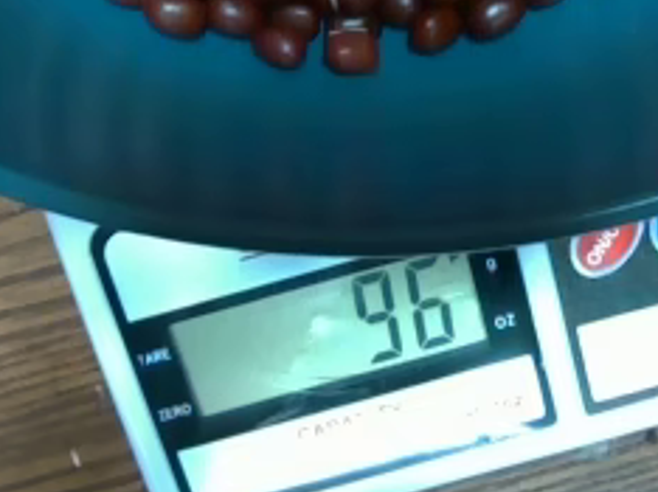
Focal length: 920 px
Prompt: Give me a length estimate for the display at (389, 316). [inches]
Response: approx. 2.0 inches

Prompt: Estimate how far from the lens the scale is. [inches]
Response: approx. 6.3 inches

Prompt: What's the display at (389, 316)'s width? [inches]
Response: approx. 0.7 inches

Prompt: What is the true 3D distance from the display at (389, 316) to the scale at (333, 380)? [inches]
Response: approx. 0.6 inches

